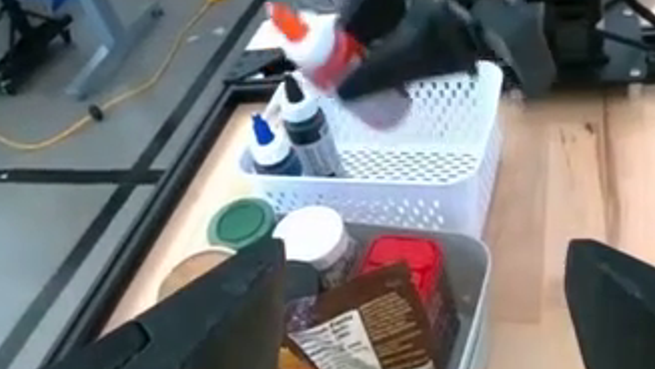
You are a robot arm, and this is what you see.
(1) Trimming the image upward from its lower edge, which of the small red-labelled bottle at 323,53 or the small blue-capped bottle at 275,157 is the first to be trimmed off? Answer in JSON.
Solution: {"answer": "the small blue-capped bottle"}
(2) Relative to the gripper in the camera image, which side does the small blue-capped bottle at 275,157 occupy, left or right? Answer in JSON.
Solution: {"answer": "left"}
